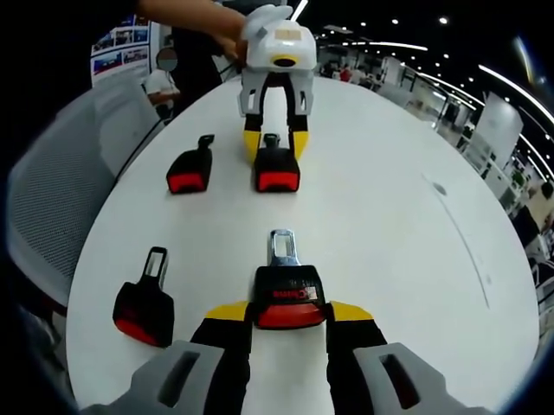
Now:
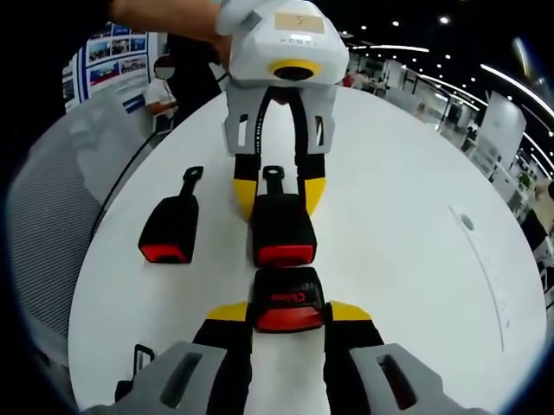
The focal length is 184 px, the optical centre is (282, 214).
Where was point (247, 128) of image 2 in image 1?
[254, 98]
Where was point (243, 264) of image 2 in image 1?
[248, 194]
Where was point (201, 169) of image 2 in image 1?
[212, 136]
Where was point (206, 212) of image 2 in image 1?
[218, 161]
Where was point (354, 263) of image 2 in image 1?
[332, 195]
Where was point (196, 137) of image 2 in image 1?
[204, 117]
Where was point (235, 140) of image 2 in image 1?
[246, 105]
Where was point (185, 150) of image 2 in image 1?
[196, 125]
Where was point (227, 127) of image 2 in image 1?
[241, 97]
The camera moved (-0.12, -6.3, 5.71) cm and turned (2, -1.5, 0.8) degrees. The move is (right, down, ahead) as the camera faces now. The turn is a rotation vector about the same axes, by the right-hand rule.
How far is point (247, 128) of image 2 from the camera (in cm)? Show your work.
Match in image 1: (254, 98)
Lens distortion: too large to triangulate
Depth by eye ~ 14.0 cm
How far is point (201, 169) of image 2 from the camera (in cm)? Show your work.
Match in image 1: (212, 136)
Lens distortion: too large to triangulate
Depth by eye ~ 23.8 cm
